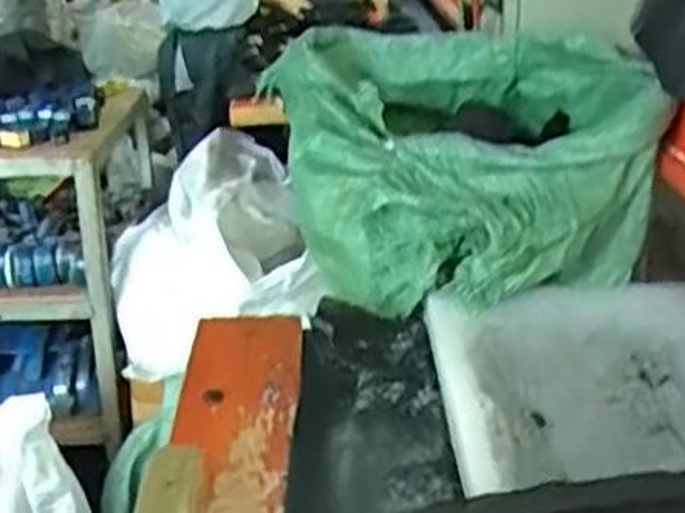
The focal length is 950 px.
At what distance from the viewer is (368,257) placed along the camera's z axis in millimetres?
1084

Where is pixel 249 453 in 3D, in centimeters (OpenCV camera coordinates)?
(-7.6, 16.2, 77.9)

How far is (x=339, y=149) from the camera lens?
1.157 m

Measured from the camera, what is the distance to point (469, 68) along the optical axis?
1146mm

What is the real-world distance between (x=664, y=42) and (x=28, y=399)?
1163 millimetres

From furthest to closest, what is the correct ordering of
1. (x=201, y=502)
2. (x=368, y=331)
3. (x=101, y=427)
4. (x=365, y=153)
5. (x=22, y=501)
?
(x=101, y=427), (x=22, y=501), (x=365, y=153), (x=368, y=331), (x=201, y=502)

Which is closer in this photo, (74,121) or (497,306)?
(497,306)

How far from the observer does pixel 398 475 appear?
76.1cm

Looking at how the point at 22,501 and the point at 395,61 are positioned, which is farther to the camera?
the point at 22,501

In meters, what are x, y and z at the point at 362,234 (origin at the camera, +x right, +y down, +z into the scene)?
(0.023, -0.025, 1.077)

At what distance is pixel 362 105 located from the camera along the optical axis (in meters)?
1.183

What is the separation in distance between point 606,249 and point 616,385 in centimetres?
24.4

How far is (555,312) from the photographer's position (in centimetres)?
97.2

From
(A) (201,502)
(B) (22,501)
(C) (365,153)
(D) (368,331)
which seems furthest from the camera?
(B) (22,501)

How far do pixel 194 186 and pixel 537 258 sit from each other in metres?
1.291

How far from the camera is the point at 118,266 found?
1.898m

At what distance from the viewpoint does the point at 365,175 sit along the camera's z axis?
1084mm

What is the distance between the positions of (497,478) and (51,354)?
1357mm

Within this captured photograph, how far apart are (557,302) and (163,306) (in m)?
1.099

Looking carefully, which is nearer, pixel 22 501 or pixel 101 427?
pixel 22 501

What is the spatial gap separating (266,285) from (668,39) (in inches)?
35.34

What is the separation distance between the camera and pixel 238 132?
6.284 feet

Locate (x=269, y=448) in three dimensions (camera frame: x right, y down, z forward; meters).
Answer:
(-0.060, 0.160, 0.788)
